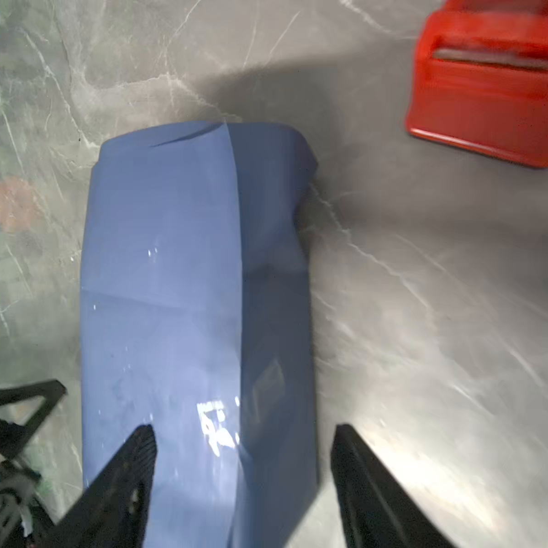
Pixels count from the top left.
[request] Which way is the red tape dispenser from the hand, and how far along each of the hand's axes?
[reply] 0.079 m to the right, 0.096 m up, 0.039 m forward.
